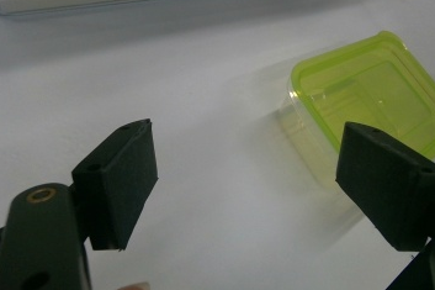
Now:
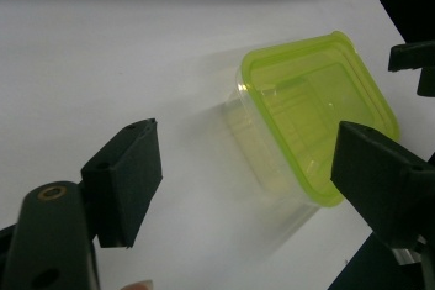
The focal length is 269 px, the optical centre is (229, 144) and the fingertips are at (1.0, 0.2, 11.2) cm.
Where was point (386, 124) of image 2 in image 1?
out of view
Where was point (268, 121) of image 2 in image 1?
[319, 123]
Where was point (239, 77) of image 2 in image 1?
[290, 85]
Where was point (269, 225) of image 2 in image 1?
[326, 219]
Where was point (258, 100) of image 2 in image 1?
[308, 104]
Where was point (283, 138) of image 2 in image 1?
[335, 137]
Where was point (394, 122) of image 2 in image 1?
out of view
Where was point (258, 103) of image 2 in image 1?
[308, 107]
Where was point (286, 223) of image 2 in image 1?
[343, 218]
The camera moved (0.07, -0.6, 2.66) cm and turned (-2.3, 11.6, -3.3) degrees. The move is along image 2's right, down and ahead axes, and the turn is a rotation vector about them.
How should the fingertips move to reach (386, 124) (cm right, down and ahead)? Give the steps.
In image 1: out of view, so can't triangulate
Depth ~ 23.7 cm
Right of the camera ~ 14.0 cm
Down from the camera ~ -1.8 cm
Offset = (right, down, depth) - fingertips = (14.0, -1.8, 23.7) - (1.0, 0.2, 11.2) = (13.0, -2.0, 12.5) cm
Would closing now pinch that exact spot? no
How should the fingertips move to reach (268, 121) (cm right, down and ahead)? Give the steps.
In image 1: (319, 123)
Lens distortion: small
With the camera's turn undone = (319, 123) rotated by (2.3, -11.6, 3.3) degrees = (263, 117)
Parallax in x = 263 - 268 = -5 px, too small to triangulate
Depth ~ 16.1 cm
Right of the camera = (x - centre x) * depth / focal length = (268 - 229) * 16.1 / 269 = 2.3 cm
Down from the camera = (y - centre y) * depth / focal length = (121 - 144) * 16.1 / 269 = -1.4 cm
Offset = (right, down, depth) - fingertips = (2.3, -1.4, 16.1) - (1.0, 0.2, 11.2) = (1.3, -1.6, 4.9) cm
Would closing now pinch that exact spot? no
